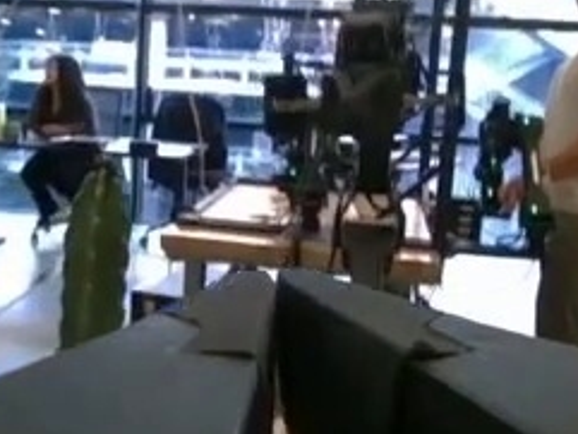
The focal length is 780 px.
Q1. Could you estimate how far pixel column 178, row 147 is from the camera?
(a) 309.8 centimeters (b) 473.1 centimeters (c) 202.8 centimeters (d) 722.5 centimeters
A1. (b)

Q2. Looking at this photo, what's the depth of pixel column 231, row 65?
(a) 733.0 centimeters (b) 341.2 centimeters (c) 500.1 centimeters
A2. (c)

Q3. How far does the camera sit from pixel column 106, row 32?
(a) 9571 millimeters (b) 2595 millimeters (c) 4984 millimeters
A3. (c)

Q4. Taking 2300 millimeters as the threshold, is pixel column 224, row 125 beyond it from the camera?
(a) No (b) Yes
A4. (b)

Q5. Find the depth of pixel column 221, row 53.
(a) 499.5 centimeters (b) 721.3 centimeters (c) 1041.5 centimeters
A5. (a)

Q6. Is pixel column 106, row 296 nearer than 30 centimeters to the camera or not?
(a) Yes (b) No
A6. (b)

